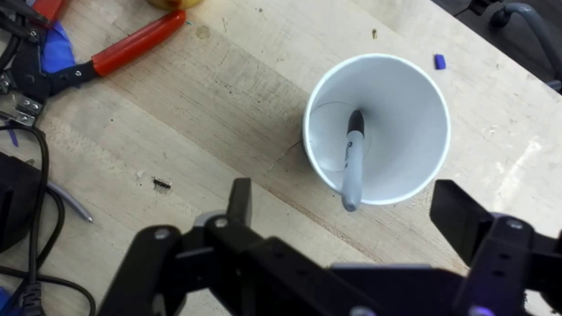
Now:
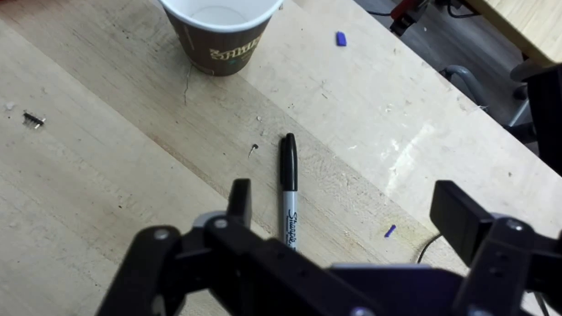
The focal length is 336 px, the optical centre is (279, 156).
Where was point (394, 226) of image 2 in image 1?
hidden
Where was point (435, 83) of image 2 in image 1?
[541, 96]
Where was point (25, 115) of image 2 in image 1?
[154, 181]
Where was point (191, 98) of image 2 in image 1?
[298, 145]
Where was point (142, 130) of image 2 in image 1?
[256, 182]
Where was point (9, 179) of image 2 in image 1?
hidden
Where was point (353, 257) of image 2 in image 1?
hidden
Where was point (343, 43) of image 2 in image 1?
[443, 66]
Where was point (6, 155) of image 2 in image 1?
[145, 219]
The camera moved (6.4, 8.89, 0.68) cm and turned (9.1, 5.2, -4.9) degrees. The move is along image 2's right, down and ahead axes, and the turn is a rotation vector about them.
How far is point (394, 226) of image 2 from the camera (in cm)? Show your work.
Same point in image 1: hidden, so can't triangulate
Estimated depth ≈ 30.8 cm
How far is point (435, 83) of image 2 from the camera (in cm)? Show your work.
Same point in image 1: (541, 96)
Lens distortion: small
Corrected for the turn = (541, 96) rotated by (-9.1, -5.2, 4.9) degrees = (494, 172)
Parallax in y = 172 - 83 = 89 px
Pixels from centre = 172 - 156 = 16 px
Depth = (focal length · move down - pixels from centre · move ahead) / parallax = (336 · 8.89 - 16 · 0.68) / 89 = (2987.04 - 10.88) / 89 = 2976.16 / 89 = 33.4 cm
